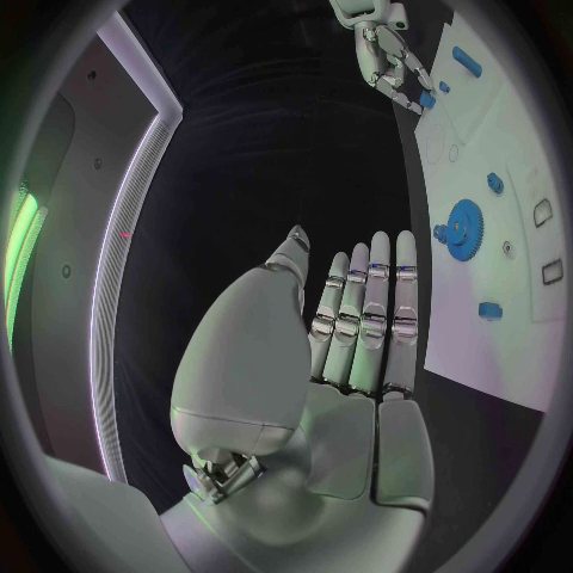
(1) Depth of the point at <361, 124> from the viewer?
Solution: 70.3 cm.
(2) Say the depth of the point at <184, 265>.
Solution: 73.7 cm.
(3) How far away from the viewer does the point at <267, 208> sit?
Solution: 70.8 cm.
(4) The point at <161, 143> further away than the point at <203, 205>? Answer yes or no.
Solution: Yes.
(5) How far do you reckon the point at <361, 124> is from the point at <203, 205>?
Solution: 96.1 cm.
